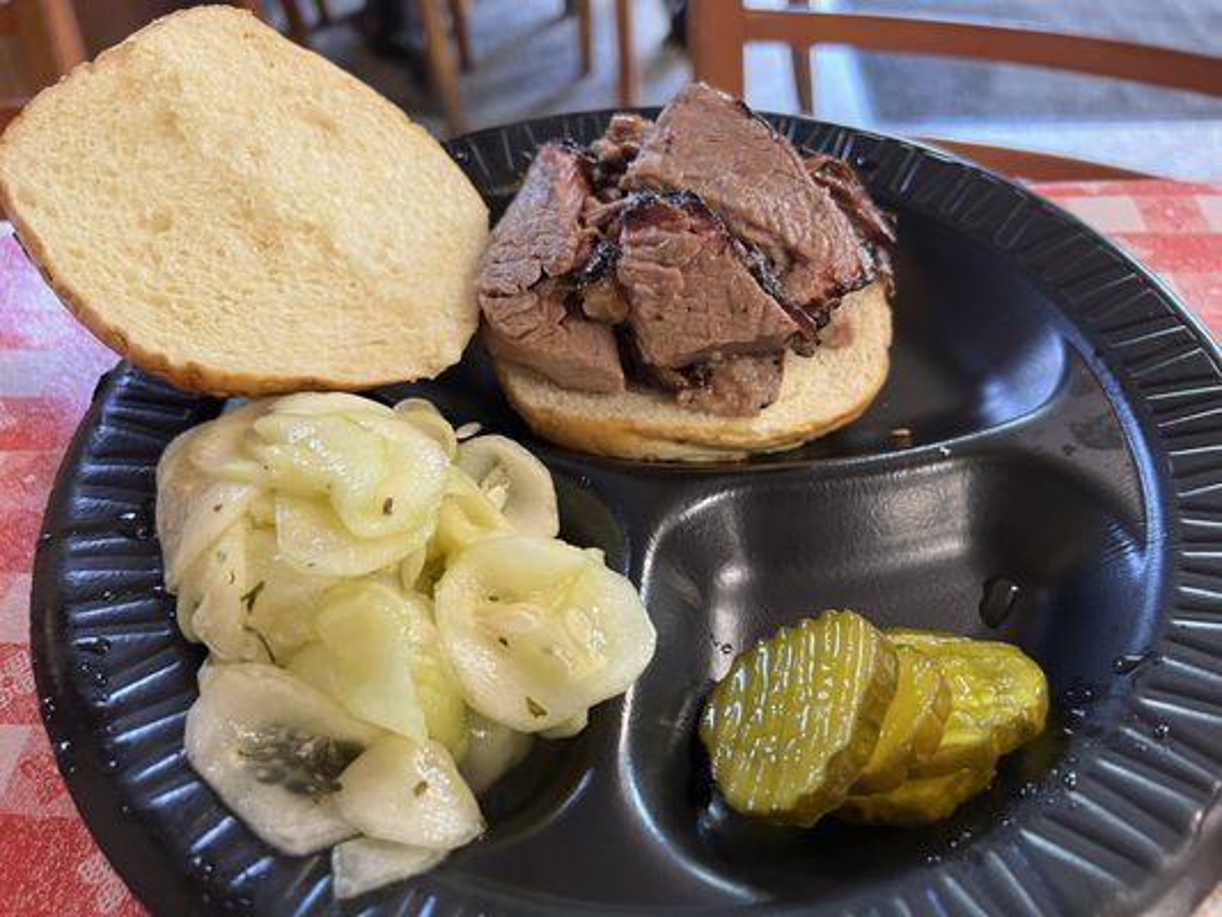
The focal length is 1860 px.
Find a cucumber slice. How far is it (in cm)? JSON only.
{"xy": [539, 629], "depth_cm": 38.1}
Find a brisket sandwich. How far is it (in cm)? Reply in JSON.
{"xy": [688, 287], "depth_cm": 44.3}
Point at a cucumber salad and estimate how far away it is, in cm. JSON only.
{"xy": [377, 624], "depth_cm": 37.4}
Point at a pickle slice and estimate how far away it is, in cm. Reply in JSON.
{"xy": [801, 718], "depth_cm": 36.9}
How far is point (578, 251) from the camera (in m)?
0.448
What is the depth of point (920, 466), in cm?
45.0
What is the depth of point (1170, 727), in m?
0.379
